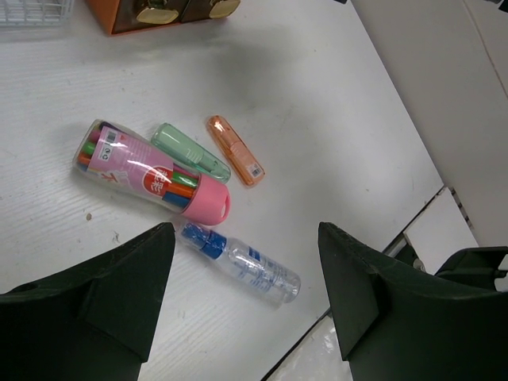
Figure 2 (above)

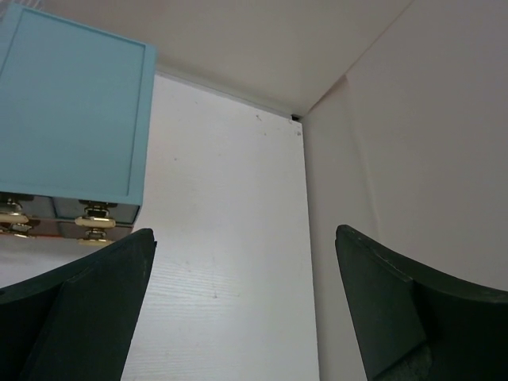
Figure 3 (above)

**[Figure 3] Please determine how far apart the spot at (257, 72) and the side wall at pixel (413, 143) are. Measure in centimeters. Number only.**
32.6

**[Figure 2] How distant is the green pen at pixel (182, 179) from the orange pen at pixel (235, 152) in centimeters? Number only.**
8.7

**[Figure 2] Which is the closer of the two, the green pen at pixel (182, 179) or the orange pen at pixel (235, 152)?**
green pen

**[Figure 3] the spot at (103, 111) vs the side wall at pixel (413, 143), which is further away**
side wall at pixel (413, 143)

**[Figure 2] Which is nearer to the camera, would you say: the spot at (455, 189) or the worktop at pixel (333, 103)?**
worktop at pixel (333, 103)

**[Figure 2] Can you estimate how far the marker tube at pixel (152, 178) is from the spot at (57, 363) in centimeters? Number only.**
19.4

